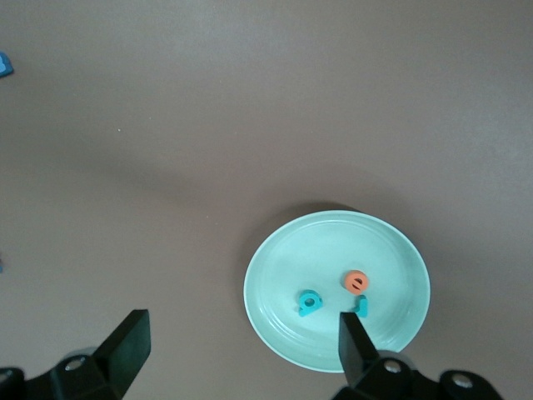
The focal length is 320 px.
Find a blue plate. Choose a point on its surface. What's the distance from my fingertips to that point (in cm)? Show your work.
Where the fingertips would meet: at (247, 318), depth: about 16.4 cm
Blue plate: at (310, 254), depth: about 35.8 cm
Forward = object depth - fingertip depth = 35.8 - 16.4 = 19.4 cm
Right of the fingertips: about 5.7 cm
Down from the fingertips: about -0.1 cm
Total distance = sqrt(forward^2 + right^2 + down^2) = sqrt(19.4^2 + 5.7^2 + (-0.1)^2) = 20.2 cm
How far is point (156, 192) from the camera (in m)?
0.364
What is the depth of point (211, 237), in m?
0.372
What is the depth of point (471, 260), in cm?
34.7
